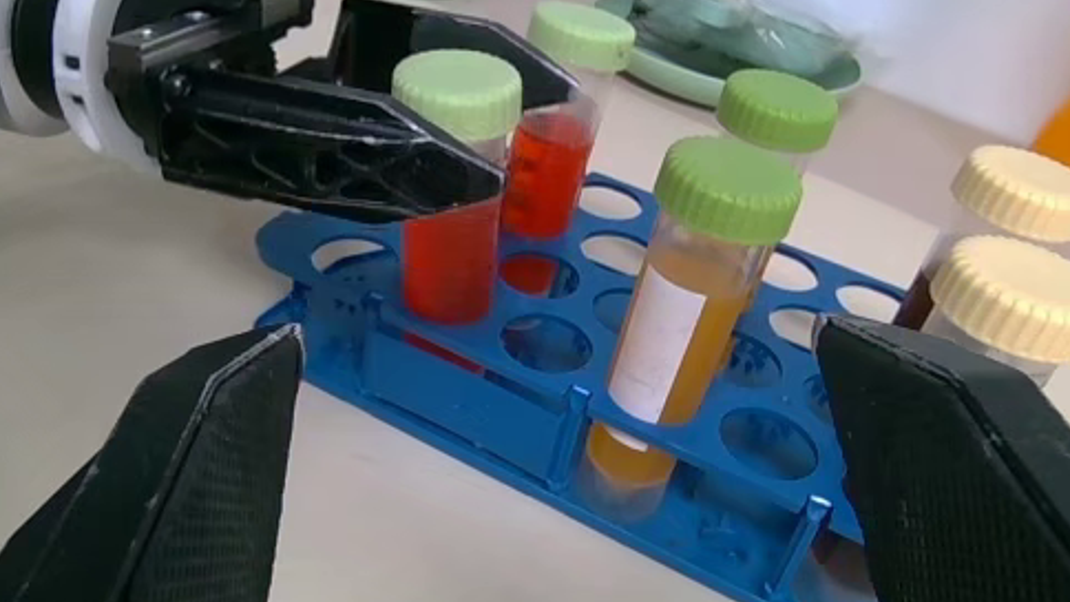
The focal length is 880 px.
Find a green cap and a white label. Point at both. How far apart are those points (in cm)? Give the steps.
Green cap: at (726, 189), depth ≈ 19.4 cm
White label: at (668, 310), depth ≈ 21.2 cm
Offset in the image plane ≈ 2.9 cm
Depth offset = 21.2 − 19.4 = 1.8 cm
Total distance = √(offset in the image plane² + depth offset²) = √(2.9² + 1.8²) = 3.4 cm
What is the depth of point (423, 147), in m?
0.188
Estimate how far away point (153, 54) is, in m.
0.198
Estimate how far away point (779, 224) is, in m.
0.197
